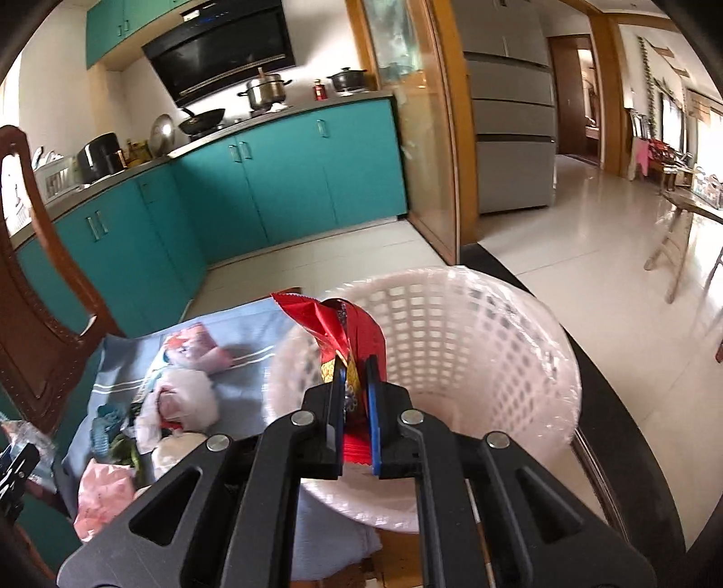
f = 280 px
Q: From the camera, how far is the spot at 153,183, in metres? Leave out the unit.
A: 1.016
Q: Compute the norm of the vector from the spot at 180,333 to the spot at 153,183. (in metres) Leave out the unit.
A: 1.204
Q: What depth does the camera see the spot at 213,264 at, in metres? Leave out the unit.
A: 1.571
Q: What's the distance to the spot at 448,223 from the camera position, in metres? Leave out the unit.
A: 1.089
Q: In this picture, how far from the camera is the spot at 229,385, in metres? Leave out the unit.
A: 0.299
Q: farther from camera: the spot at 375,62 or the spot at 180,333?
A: spot at 375,62
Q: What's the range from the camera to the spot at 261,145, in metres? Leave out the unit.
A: 1.250
